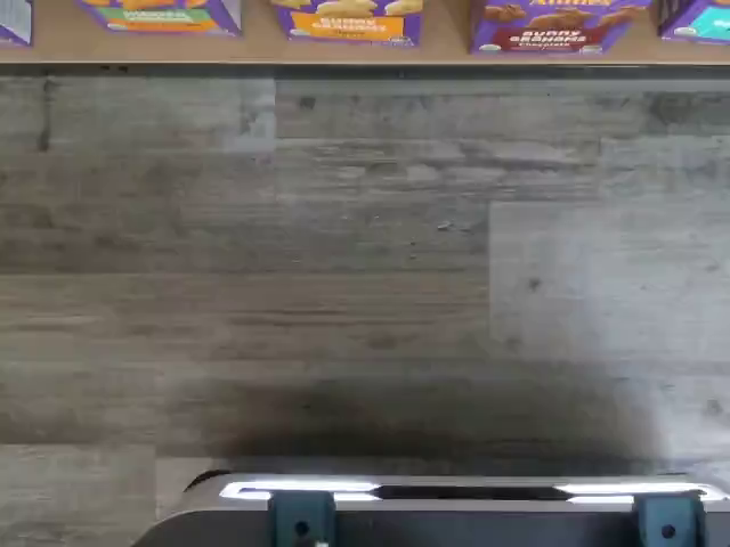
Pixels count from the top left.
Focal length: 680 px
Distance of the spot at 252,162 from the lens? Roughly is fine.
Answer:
0.80 m
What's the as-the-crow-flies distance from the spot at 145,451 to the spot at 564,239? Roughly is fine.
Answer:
0.54 m
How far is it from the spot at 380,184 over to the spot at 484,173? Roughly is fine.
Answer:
0.12 m
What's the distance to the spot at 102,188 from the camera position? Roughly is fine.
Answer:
0.80 m
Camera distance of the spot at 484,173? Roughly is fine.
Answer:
0.79 m
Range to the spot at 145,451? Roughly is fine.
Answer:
0.80 m
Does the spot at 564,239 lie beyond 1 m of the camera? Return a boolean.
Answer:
False
